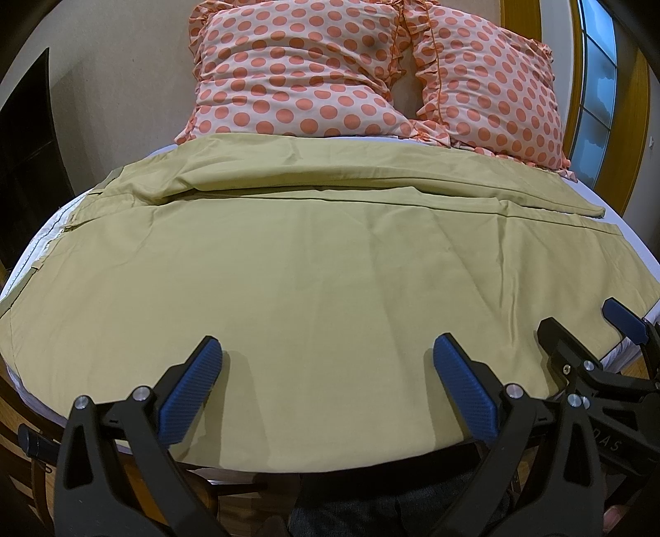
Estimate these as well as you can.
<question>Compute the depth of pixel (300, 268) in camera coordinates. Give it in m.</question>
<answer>Around 0.161 metres.</answer>
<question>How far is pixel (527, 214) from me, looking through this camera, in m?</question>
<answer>Around 0.223 metres.</answer>
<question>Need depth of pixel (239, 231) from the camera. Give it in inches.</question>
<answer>Around 7.6 inches.</answer>
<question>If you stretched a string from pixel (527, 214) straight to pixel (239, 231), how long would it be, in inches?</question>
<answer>Around 12.0 inches.</answer>
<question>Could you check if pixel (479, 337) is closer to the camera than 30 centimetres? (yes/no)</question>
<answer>Yes.</answer>
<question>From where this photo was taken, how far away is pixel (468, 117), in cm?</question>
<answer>Around 37.6 centimetres.</answer>
